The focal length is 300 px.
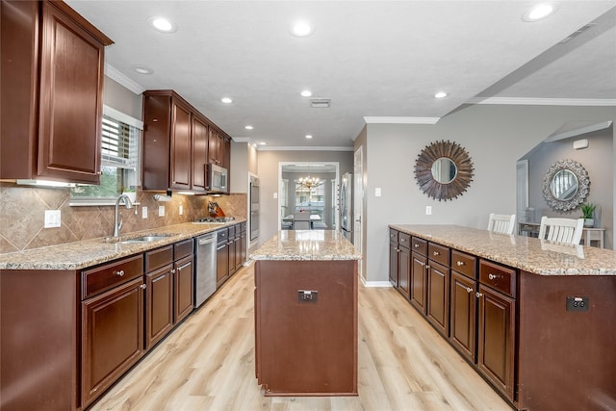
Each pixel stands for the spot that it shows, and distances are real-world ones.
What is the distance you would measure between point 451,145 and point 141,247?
3.85m

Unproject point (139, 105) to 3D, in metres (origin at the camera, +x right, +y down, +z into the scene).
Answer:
(-1.71, -1.02, 3.03)

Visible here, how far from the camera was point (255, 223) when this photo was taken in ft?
18.7

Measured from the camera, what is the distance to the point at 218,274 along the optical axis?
3.68m

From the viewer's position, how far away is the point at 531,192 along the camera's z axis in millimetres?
6145

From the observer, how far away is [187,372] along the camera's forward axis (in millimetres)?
2055

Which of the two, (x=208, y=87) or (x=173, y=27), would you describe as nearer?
(x=173, y=27)

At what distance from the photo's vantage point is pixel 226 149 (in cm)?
509

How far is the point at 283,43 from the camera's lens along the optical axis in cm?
214

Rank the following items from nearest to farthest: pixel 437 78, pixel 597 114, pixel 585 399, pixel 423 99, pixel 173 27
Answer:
pixel 585 399, pixel 173 27, pixel 437 78, pixel 423 99, pixel 597 114

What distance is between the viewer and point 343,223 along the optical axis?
6676mm

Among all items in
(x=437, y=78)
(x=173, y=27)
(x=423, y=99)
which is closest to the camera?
(x=173, y=27)

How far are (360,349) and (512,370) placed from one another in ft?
3.51

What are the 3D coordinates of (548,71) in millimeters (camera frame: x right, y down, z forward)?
(2386, -1329, 2967)

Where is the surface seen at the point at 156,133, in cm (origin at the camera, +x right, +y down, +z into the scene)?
(-157, -75, 309)

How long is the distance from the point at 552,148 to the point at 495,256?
5.49m

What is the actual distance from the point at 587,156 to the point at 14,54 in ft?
23.6

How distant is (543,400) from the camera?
1554mm

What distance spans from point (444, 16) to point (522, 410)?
89.2 inches

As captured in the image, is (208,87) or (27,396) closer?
(27,396)

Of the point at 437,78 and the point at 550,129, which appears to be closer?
the point at 437,78

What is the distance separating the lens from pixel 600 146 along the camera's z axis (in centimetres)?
487

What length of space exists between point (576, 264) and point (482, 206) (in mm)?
2765
